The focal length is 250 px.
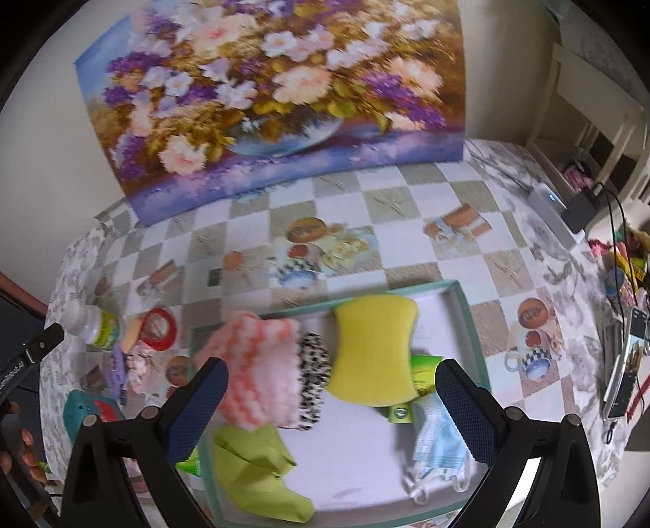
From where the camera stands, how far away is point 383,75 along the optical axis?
0.243m

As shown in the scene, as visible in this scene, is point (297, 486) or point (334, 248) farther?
point (334, 248)

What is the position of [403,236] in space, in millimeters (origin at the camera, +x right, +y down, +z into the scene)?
(92, -61, 296)

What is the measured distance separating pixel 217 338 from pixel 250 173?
0.266m

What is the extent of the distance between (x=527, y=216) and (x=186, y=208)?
1.851ft

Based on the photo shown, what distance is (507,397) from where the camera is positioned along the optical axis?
0.202m

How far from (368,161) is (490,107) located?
0.310m

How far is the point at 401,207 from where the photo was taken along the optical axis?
1.030ft

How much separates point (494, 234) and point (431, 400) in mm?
240

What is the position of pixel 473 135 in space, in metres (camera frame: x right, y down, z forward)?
(0.293, -0.307, 0.380)

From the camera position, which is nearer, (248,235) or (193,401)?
(193,401)

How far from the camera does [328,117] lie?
0.291m

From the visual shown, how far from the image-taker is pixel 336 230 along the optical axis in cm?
31.2

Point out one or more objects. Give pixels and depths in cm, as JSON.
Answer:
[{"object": "blue face mask", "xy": [439, 443], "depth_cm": 17.2}, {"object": "yellow sponge", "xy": [374, 349], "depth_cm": 20.4}, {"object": "teal-rimmed tray", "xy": [471, 325], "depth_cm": 21.8}, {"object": "flower painting", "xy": [276, 89], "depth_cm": 25.3}, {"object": "green folded cloth", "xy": [256, 467], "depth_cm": 20.1}, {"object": "leopard-print scrunchie", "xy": [313, 374], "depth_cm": 20.3}]

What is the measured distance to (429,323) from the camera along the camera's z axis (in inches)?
9.76

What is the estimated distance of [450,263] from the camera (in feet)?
0.905

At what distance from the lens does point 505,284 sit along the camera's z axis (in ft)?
0.836

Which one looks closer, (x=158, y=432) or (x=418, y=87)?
(x=158, y=432)
